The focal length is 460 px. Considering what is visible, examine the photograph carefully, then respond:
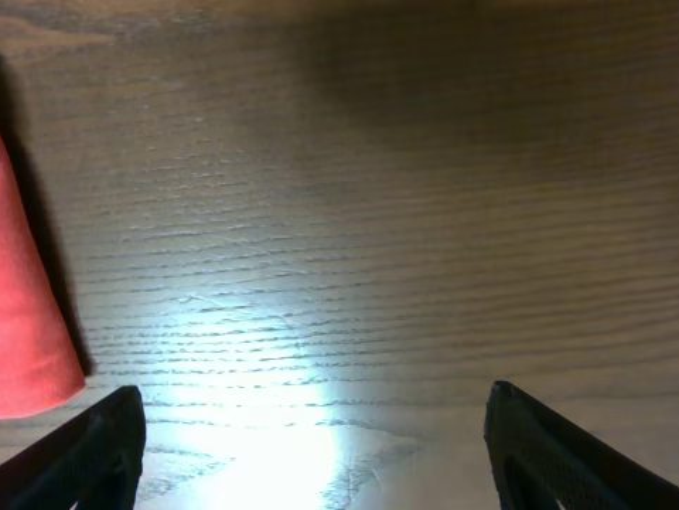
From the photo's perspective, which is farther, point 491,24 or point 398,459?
point 398,459

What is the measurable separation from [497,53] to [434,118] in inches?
1.30

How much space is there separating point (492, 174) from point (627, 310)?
8.4 centimetres

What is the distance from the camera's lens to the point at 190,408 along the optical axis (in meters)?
0.199

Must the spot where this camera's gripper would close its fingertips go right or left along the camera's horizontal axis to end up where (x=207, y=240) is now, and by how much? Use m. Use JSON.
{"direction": "left", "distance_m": 0.048}

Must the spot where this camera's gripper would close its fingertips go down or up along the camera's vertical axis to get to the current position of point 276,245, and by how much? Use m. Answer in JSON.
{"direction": "up", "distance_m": 0.038}

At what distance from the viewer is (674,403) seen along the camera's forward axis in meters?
0.212

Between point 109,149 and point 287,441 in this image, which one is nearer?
point 109,149

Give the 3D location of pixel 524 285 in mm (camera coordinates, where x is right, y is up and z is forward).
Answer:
(77, -13, 197)

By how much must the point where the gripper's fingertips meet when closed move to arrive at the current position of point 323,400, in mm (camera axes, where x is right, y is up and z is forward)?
(-1, -29, 107)

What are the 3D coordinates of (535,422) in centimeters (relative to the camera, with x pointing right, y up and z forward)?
(3.3, -2.8, 8.0)

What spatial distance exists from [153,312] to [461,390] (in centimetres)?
13.8

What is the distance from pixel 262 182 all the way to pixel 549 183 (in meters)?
0.115

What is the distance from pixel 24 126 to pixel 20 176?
20mm

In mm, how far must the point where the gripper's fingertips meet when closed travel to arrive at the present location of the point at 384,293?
103

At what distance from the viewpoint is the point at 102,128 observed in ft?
0.567

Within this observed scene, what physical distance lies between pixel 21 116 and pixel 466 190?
0.177 meters

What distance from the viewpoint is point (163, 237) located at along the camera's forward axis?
183 millimetres

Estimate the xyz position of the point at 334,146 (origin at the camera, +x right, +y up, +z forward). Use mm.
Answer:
(-2, 42, 180)

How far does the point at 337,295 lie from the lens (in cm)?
19.3

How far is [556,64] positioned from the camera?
17.9cm

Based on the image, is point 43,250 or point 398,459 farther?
point 398,459

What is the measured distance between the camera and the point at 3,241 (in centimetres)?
17.2

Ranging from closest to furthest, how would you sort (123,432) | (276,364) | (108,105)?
1. (123,432)
2. (108,105)
3. (276,364)

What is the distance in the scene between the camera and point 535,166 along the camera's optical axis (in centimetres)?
18.7

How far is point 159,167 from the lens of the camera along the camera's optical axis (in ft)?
0.582

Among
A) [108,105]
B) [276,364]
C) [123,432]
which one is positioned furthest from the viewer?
[276,364]
